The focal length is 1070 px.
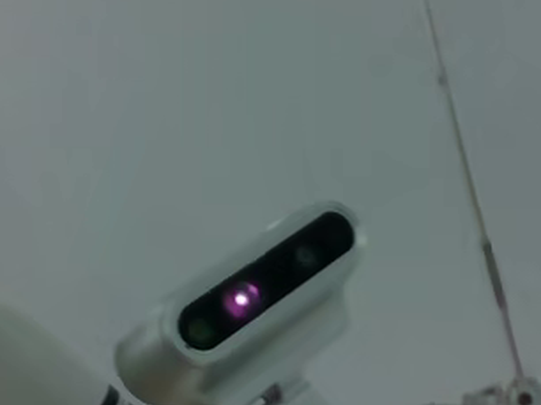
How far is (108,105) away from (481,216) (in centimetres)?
25.6

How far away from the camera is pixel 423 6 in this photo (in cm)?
68.3

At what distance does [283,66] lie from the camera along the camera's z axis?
697 millimetres

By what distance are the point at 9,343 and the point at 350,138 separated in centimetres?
31.8

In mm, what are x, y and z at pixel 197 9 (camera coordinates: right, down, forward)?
(-48, -125, 701)

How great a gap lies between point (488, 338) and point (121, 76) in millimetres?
297

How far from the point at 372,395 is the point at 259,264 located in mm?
344

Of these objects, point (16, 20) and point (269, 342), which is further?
point (16, 20)

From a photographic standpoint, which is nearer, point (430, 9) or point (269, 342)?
point (269, 342)

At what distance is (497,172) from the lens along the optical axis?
68.8 centimetres

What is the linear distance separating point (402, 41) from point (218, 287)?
0.34m

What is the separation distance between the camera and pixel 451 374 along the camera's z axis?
703 mm

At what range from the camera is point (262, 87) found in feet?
2.30

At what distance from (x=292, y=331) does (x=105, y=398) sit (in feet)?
0.36

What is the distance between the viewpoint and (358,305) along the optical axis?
706mm

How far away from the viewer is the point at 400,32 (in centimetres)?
68.7

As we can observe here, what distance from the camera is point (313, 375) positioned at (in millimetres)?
714

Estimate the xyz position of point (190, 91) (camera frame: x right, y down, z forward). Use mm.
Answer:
(-53, -73, 706)

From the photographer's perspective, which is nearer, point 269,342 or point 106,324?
point 269,342

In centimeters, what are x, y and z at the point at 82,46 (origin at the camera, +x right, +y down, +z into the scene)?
(-12.4, -10.2, 71.2)

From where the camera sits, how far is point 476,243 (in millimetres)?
693
